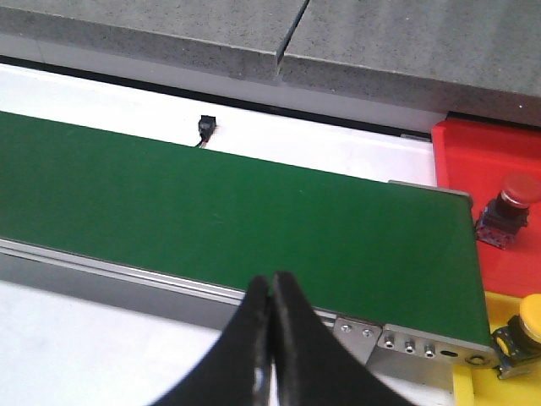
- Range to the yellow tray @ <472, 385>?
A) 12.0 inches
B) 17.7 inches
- A
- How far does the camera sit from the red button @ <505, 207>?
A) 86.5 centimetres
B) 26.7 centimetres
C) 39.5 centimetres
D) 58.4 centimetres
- C
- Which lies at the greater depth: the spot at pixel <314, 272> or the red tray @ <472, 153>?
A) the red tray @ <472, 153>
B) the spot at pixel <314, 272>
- A
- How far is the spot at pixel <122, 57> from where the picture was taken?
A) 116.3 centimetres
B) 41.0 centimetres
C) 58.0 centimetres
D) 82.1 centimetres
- C
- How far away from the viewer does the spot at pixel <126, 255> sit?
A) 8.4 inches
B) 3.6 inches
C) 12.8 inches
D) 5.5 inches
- C
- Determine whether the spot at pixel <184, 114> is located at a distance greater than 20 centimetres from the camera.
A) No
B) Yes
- B
